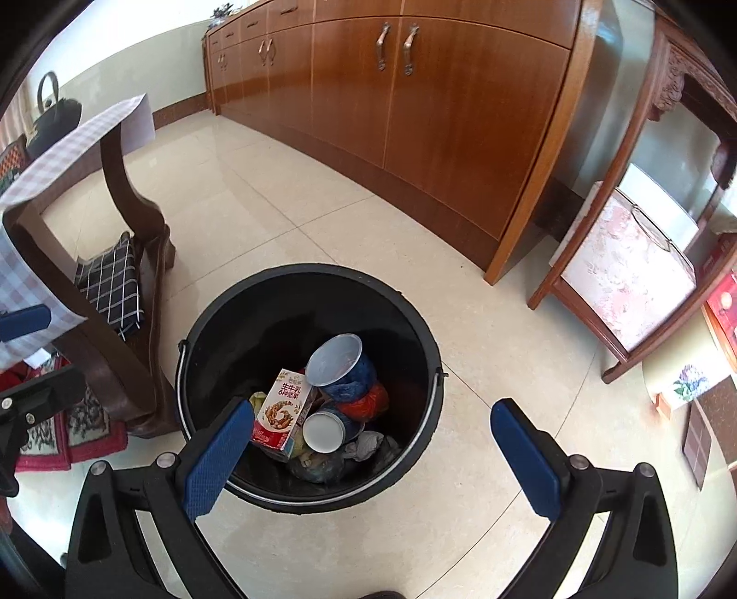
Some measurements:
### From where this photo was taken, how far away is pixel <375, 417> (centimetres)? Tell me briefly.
In this image, the depth of pixel <375, 417> is roughly 34.9 centimetres.

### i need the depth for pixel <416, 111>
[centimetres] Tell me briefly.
Pixel <416, 111> has a depth from the camera of 51.5 centimetres.

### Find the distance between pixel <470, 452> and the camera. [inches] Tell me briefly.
Pixel <470, 452> appears at a camera distance of 16.4 inches.

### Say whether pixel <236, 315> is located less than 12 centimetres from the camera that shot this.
no

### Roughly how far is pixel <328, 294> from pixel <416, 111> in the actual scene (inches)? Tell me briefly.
The 3D distance between pixel <328, 294> and pixel <416, 111> comes to 20.1 inches.

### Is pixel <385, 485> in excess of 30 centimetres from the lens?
no

